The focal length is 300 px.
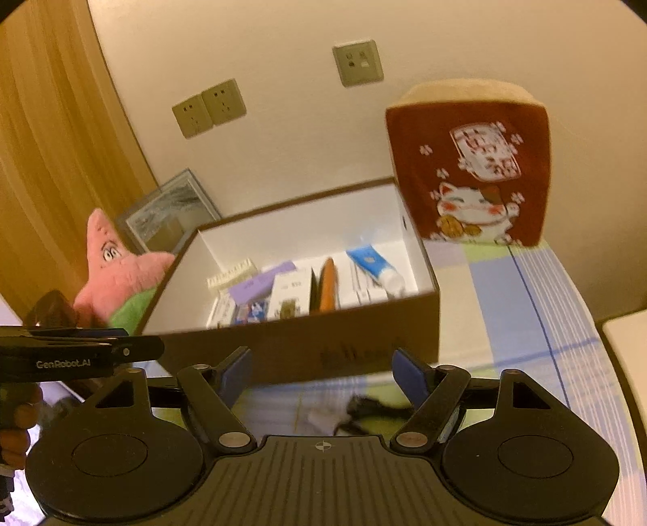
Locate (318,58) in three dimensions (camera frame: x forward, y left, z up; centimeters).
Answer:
(48.5, 0.8, 43.8)

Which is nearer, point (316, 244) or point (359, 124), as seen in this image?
point (316, 244)

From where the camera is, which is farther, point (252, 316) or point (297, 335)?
point (252, 316)

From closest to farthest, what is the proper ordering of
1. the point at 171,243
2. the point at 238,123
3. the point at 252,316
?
the point at 252,316, the point at 238,123, the point at 171,243

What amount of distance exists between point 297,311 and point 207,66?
0.555 m

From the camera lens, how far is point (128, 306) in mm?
441

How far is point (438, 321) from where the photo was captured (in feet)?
0.862

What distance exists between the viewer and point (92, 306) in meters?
0.417

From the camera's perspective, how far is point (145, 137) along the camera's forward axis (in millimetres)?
609

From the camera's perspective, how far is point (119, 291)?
0.429 metres

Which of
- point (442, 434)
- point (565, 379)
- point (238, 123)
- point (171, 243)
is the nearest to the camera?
point (442, 434)

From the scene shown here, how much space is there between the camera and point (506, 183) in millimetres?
347

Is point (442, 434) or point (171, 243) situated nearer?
point (442, 434)

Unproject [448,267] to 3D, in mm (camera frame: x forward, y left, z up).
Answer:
(419, -186, 18)

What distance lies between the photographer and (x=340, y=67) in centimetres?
49.2

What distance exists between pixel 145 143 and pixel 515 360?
2.842ft

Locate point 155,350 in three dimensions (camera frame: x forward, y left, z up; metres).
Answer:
(0.195, 0.124, -0.053)

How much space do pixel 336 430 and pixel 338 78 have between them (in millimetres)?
599

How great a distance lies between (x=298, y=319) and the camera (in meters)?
0.263

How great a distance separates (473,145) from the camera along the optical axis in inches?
13.33

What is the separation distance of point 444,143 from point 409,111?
0.211 feet

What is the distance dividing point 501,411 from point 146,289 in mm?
539

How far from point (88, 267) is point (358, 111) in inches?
24.81
